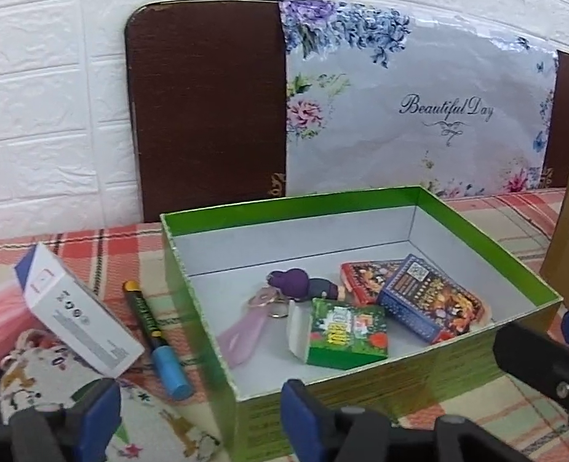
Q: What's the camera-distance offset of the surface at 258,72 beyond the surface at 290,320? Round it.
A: approximately 0.14 metres
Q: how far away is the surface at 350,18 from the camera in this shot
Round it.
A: approximately 0.49 metres
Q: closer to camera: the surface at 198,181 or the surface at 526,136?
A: the surface at 198,181
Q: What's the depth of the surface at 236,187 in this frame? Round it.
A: approximately 0.54 metres
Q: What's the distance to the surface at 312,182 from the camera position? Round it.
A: approximately 0.57 metres
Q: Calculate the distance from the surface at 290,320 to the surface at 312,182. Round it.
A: approximately 0.26 metres
